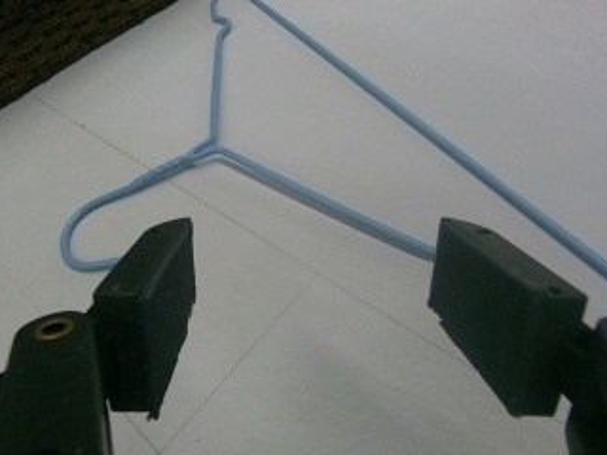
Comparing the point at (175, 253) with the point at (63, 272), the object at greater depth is the point at (63, 272).
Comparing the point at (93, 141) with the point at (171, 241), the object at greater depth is the point at (93, 141).
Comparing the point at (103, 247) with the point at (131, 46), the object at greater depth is the point at (131, 46).
